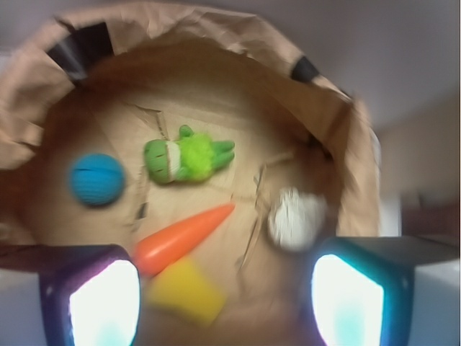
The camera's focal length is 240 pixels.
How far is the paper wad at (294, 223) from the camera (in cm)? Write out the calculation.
Real size ≈ 4.9 cm
Edge pixels: (287, 250), (304, 193)
Size in the image = sqrt((304 - 287)^2 + (250 - 193)^2) = 59 px
Depth = focal length * real size / size in the image = 240 * 4.9 / 59 = 19.9 cm
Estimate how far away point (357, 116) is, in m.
0.150
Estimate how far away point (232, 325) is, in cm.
20.6
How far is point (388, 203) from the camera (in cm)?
27.3
